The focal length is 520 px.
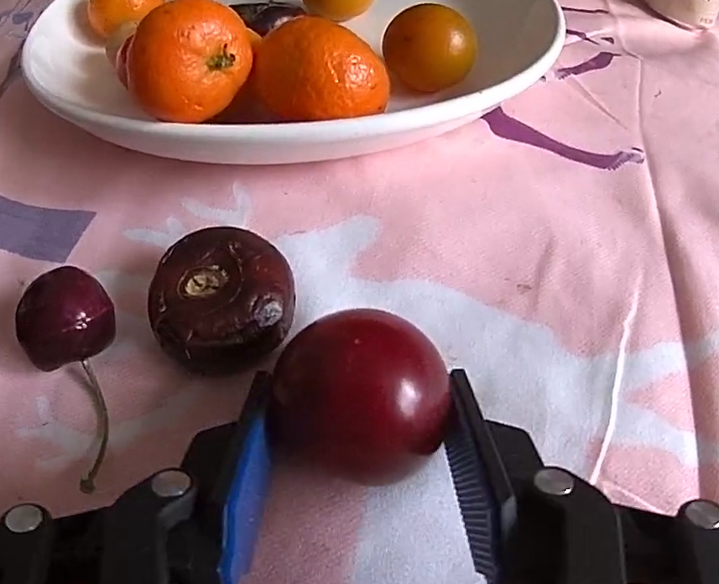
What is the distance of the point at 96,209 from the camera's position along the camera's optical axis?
6.54 inches

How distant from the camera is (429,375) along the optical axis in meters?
0.103

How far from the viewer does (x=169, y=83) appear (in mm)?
126

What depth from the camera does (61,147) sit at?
0.608 ft

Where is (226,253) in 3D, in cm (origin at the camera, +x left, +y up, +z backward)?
(3.5, 1.0, -13.3)

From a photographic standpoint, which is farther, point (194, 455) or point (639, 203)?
point (639, 203)

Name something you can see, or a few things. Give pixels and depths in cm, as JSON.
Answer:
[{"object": "red plum", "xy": [360, 392], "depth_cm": 9.9}]

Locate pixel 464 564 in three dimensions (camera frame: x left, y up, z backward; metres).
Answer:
(-0.024, -0.063, -0.106)

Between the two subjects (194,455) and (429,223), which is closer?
(194,455)

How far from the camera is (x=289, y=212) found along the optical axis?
0.164 metres

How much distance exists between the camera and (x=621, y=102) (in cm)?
20.7

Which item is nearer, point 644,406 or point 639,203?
point 644,406

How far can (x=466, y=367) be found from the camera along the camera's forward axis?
0.136 meters

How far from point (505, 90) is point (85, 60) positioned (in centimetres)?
19.4

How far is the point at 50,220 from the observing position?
0.164 metres

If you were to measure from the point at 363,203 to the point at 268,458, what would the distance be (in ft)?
0.294

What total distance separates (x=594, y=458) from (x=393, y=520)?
53mm

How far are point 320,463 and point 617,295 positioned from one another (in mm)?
104
